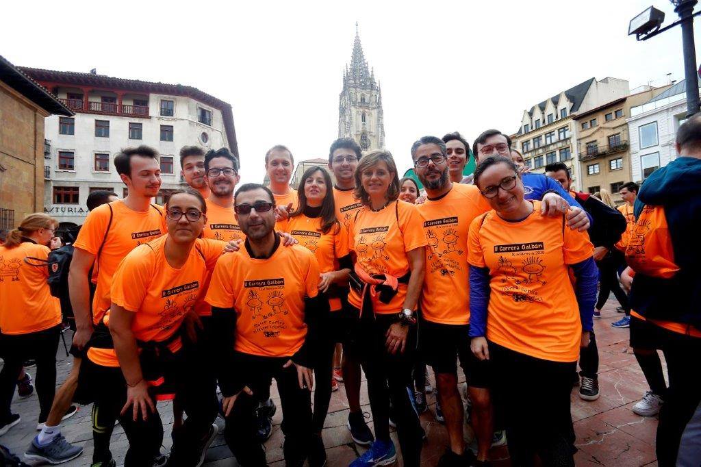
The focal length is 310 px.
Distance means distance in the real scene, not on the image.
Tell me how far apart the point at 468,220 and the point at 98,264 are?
10.5 feet

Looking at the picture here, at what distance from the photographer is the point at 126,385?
241 centimetres

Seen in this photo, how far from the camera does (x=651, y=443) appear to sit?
2.62 m

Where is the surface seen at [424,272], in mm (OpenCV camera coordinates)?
(602, 316, 2537)

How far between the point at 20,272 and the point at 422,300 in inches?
192

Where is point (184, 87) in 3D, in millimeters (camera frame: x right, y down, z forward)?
(-15269, -13380, 28547)

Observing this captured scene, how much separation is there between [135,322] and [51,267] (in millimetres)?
1471

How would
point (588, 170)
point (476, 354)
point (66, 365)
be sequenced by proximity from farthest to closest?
point (588, 170) → point (66, 365) → point (476, 354)

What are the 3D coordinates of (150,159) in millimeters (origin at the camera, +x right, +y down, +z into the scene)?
(-1879, -693, 2922)

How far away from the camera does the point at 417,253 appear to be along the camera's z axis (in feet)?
8.18

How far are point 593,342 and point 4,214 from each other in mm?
19312

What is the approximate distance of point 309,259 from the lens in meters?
2.63

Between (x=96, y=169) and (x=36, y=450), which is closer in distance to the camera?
(x=36, y=450)

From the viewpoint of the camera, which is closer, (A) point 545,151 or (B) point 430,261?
(B) point 430,261

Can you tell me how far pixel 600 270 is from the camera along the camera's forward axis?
5.98 meters

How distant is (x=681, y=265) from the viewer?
6.82 feet

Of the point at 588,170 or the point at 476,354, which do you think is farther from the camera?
the point at 588,170

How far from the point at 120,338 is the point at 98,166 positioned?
32996 millimetres

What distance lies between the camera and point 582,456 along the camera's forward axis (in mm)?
2545

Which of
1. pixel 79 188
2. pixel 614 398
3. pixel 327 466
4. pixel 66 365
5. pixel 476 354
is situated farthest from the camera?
pixel 79 188

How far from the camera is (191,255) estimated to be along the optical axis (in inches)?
99.9

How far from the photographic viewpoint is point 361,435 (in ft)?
9.70

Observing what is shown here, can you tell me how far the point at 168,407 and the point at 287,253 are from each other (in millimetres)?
3143
